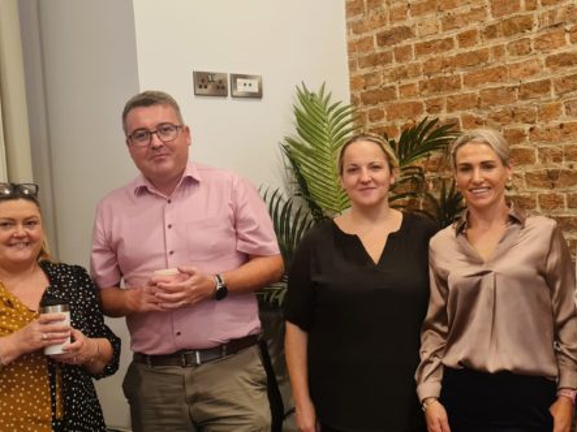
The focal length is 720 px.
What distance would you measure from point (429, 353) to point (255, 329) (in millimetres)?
634

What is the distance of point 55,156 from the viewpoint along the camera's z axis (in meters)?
3.35

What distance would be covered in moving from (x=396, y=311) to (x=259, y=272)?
49 centimetres

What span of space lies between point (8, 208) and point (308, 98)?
1.66 meters

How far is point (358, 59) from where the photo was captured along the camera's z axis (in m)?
3.65

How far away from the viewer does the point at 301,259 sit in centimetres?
219

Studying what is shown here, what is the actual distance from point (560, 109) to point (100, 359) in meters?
1.91

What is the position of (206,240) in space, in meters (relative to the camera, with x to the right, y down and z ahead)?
(-0.26, 0.08, 2.33)

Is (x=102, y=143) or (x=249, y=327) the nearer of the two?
(x=249, y=327)

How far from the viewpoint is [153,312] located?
2301 mm

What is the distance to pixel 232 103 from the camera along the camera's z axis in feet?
10.6

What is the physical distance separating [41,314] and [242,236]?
69 centimetres

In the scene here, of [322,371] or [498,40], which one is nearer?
[322,371]

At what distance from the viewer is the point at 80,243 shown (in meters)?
3.31

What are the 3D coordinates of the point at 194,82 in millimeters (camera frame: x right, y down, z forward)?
(-392, -563, 3077)

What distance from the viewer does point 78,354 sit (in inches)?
81.0

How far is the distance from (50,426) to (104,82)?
59.4 inches

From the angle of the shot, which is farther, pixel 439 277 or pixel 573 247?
pixel 573 247

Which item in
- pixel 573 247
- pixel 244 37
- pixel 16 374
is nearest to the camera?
pixel 16 374

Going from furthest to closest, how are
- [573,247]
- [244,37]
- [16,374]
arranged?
[244,37] > [573,247] > [16,374]

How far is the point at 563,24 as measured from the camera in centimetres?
271

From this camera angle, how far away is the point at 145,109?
7.43 ft

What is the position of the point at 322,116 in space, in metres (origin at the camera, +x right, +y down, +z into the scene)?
(0.16, -0.47, 3.36)
